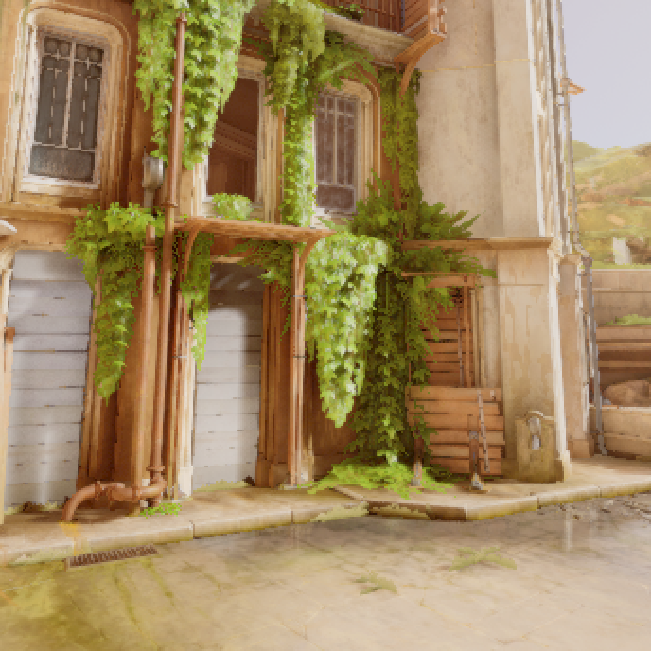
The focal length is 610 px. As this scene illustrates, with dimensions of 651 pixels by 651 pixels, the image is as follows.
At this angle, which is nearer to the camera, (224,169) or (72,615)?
(72,615)

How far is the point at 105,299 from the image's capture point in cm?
978

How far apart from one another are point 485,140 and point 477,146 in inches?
7.8

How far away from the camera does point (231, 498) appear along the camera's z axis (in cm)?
1043

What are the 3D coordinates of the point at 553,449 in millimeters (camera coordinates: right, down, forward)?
(4145, 2142, 11374)

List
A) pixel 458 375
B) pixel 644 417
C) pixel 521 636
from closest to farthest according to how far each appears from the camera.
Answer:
pixel 521 636 → pixel 458 375 → pixel 644 417

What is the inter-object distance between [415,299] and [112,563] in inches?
276

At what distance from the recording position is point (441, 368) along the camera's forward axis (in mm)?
12410

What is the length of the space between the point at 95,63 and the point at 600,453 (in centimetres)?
1337

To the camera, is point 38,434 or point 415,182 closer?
point 38,434

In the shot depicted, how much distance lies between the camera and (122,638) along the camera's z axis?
19.9 ft

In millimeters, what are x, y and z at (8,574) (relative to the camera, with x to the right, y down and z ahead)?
(-3631, 2764, 7619)

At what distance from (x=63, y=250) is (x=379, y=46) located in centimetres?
762

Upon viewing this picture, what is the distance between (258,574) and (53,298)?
210 inches

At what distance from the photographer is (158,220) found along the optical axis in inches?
386

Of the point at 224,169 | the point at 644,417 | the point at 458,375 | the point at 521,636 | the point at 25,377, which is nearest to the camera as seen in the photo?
the point at 521,636

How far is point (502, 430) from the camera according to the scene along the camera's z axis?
1195 cm

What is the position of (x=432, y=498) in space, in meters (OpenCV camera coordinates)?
(1.75, 2.70, 10.36)

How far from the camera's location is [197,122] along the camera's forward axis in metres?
10.4

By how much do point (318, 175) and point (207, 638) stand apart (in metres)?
15.2

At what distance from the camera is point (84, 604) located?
681 cm

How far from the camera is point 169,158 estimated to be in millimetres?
9854

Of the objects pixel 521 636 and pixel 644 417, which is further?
pixel 644 417
